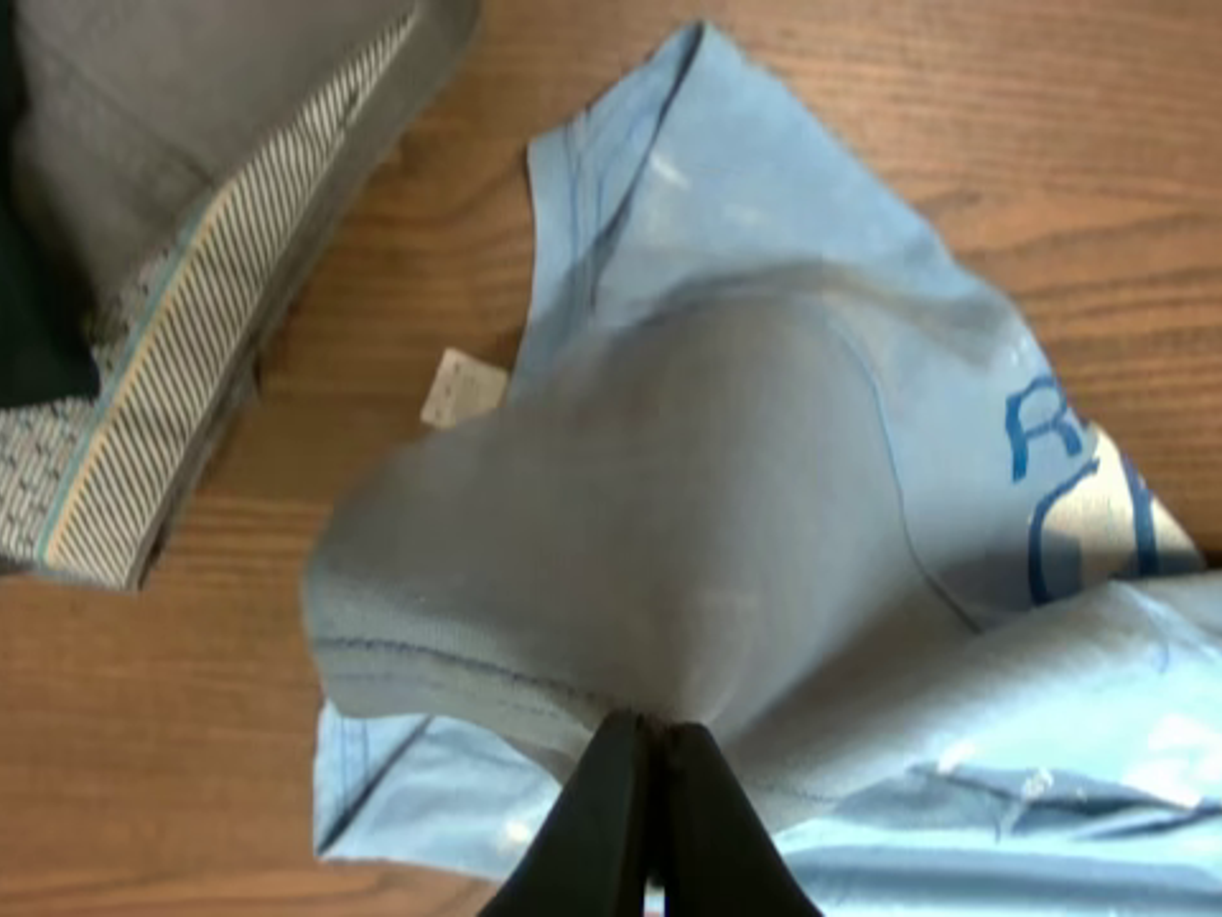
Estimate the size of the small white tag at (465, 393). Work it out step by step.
True size ≈ 2.3 cm
Edges: (454, 423), (478, 361)
Size in the image = √((478 - 454)² + (423 - 361)²) = 66 px
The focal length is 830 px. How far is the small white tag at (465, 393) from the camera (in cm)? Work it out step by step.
Distance from the camera = focal length · true size / size in the image = 830 · 2.3 / 66 = 28.9 cm
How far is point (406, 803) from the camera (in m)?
0.323
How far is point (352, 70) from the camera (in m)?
0.206
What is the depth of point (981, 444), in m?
0.296
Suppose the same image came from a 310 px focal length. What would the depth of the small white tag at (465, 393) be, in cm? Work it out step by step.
Distance from the camera = focal length · true size / size in the image = 310 · 2.3 / 66 = 10.8 cm
